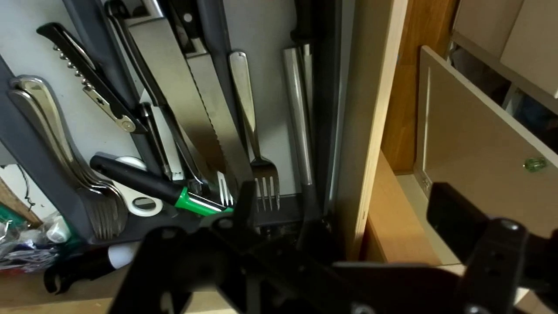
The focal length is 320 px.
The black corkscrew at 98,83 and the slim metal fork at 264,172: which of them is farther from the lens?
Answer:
Probably the slim metal fork.
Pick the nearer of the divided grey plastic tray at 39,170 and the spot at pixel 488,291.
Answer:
That's the spot at pixel 488,291.
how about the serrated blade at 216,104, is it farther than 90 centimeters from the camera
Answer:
no
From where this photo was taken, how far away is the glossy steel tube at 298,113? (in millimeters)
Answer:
The depth is 341 millimeters.
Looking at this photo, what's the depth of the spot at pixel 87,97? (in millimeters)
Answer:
339 millimeters, roughly.
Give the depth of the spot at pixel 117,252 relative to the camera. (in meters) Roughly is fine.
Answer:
0.47 meters, roughly.
